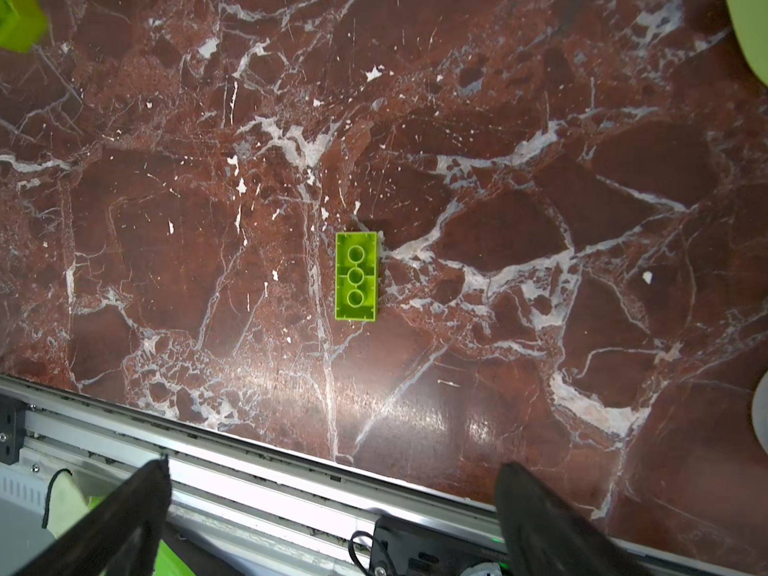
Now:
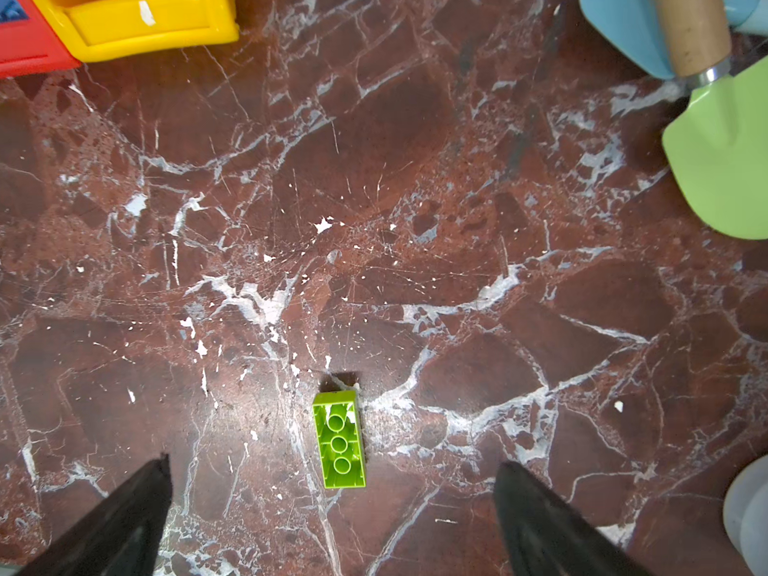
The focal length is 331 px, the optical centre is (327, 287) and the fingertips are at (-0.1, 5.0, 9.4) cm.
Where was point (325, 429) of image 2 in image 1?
[344, 261]
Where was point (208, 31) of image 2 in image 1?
out of view
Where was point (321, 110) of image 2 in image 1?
out of view
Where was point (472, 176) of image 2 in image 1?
[524, 32]
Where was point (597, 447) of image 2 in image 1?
[619, 320]
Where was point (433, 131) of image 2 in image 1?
out of view
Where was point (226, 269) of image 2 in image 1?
[277, 111]
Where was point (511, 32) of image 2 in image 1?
out of view
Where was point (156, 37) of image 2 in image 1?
out of view
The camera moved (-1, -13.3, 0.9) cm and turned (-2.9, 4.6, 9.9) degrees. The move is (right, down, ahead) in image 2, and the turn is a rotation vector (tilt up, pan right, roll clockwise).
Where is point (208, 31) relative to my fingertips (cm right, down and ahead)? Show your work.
Same point in image 1: out of view, so can't triangulate
Depth by eye ≈ 21.4 cm
Right of the camera ≈ -7.7 cm
Down from the camera ≈ -15.5 cm
Offset = (right, down, depth) - fingertips = (-7.7, -15.5, 21.4) - (-0.1, 5.0, 9.4) = (-7.6, -20.5, 12.0) cm
If I closed now, would that point be between the fingertips? no
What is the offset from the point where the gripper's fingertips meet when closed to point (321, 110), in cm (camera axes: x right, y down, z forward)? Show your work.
Same point in image 1: out of view, so can't triangulate
Depth by eye ≈ 24.0 cm
Right of the camera ≈ -0.5 cm
Down from the camera ≈ -12.0 cm
Offset = (right, down, depth) - fingertips = (-0.5, -12.0, 24.0) - (-0.1, 5.0, 9.4) = (-0.4, -17.0, 14.6) cm
If I closed now, would that point be between the fingertips? no
